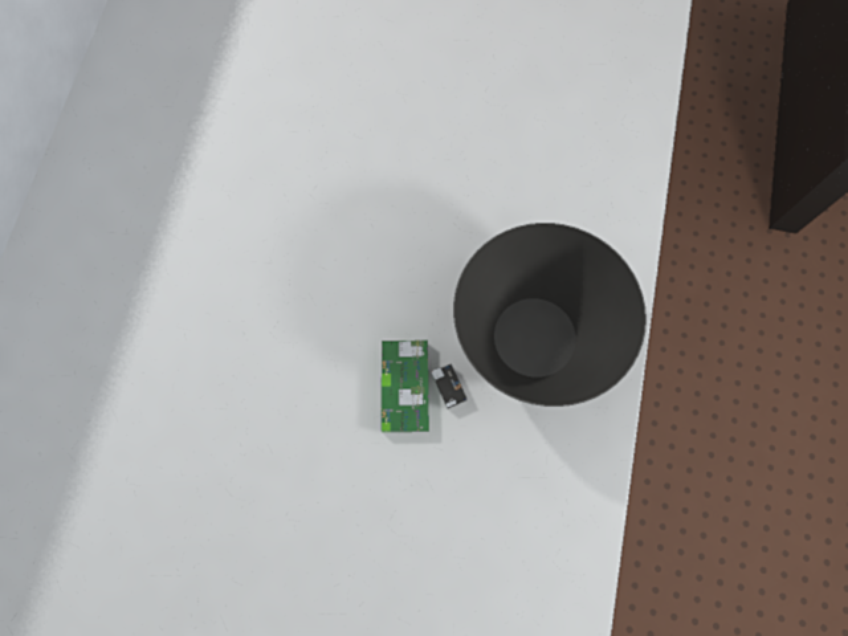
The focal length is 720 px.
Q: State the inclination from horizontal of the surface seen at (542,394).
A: 62 degrees
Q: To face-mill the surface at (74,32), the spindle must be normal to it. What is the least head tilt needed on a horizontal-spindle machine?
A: 0 degrees
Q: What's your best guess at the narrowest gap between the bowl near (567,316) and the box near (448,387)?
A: 4.9 cm
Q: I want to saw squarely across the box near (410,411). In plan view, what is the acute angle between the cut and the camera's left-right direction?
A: 1 degree
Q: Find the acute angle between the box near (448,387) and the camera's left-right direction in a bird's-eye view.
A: 67 degrees
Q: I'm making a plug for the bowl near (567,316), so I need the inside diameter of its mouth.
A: 24.9 cm
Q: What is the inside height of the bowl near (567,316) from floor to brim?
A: 12.9 cm
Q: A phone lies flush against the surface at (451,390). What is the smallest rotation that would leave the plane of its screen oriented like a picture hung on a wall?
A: 89 degrees
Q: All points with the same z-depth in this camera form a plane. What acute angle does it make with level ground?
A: 17 degrees
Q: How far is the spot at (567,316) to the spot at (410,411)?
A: 27.8 cm
